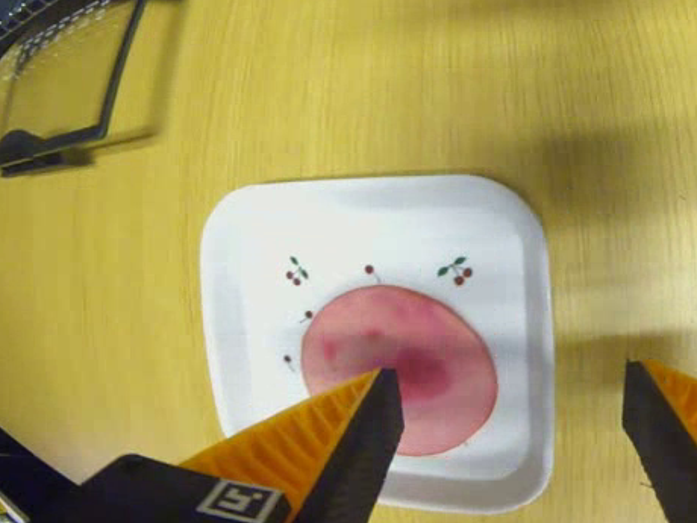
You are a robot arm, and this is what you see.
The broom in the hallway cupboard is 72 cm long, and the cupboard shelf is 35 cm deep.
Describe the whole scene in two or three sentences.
A white, rounded-square plate decorated with small cherries sits on a light wooden surface, with a flat, round pink item lying on it. Orange and black gripper fingers reach in from the bottom and right of the view. Part of a black wire object is visible in the top left corner.
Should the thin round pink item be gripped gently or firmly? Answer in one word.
Gently
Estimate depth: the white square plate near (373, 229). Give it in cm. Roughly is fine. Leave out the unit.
21
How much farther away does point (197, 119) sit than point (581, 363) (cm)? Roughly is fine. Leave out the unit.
8
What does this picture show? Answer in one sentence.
It shows a gripper with orange and black fingers over a white cherry-patterned plate that holds a flat, round pink item.
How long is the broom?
72 cm
